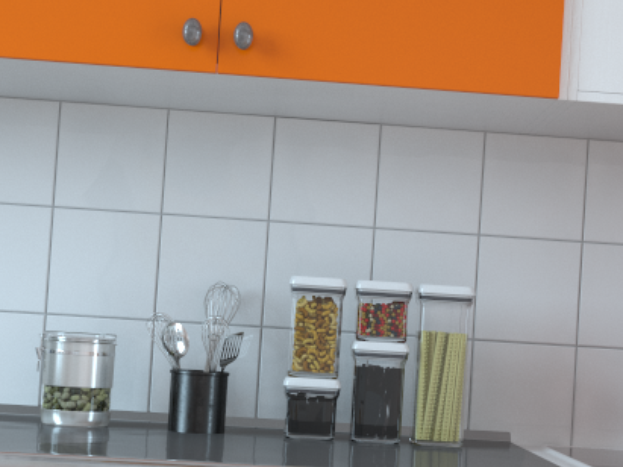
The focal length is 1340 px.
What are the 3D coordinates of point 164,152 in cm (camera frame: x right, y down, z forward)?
(-26, -14, 238)

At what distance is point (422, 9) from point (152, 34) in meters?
0.41

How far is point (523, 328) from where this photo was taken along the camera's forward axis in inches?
93.2

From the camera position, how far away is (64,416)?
213 cm

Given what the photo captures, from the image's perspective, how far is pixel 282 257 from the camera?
2.37 metres

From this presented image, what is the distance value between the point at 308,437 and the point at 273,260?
37 centimetres

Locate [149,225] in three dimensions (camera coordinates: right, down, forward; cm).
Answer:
(-28, -1, 237)

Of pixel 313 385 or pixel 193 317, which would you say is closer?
pixel 313 385

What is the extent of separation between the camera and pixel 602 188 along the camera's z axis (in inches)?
94.1

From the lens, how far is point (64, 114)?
7.83 ft

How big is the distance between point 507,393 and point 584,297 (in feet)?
0.72

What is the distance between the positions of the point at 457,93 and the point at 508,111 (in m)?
0.16

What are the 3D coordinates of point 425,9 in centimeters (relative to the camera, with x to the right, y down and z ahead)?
(17, -34, 204)

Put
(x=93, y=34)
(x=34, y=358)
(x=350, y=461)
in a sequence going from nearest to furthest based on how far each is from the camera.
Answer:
(x=350, y=461)
(x=93, y=34)
(x=34, y=358)

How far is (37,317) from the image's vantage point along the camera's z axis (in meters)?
2.36

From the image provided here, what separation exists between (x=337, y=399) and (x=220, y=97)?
534mm

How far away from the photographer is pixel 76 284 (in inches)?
93.1

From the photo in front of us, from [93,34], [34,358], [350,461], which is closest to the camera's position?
[350,461]

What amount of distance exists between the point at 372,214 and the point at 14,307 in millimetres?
642

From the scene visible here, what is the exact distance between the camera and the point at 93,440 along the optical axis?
1.91 meters

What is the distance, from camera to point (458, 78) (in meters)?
2.04

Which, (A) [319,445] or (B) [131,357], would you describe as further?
(B) [131,357]

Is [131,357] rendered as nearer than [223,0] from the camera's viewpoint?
No
